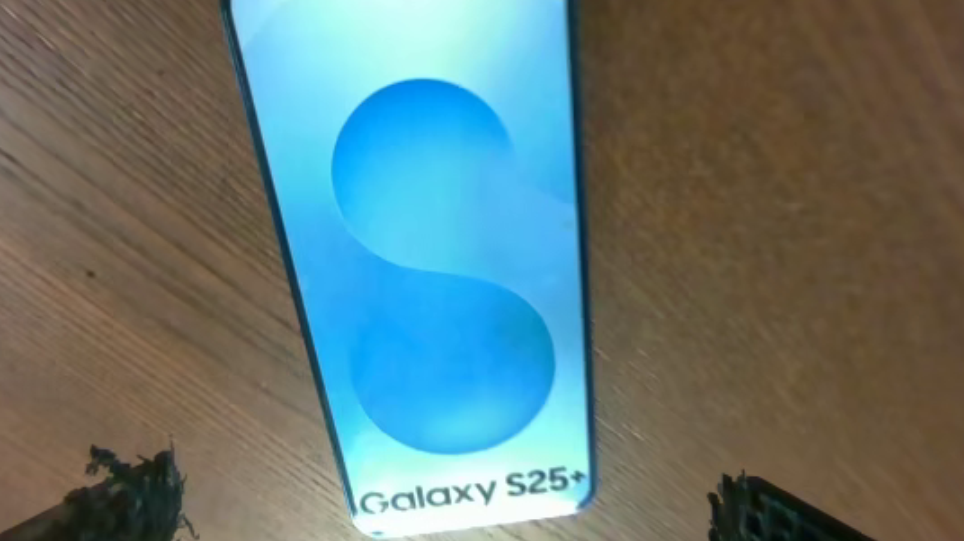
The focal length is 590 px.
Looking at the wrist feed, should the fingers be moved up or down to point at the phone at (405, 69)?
To face the phone head-on, the arm should shift in its camera frame up.

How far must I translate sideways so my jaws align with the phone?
The off-center distance of the phone from the gripper centerline is 1.1 cm left.

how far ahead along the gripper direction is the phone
The approach depth from the fingertips to the phone is about 6.8 cm.

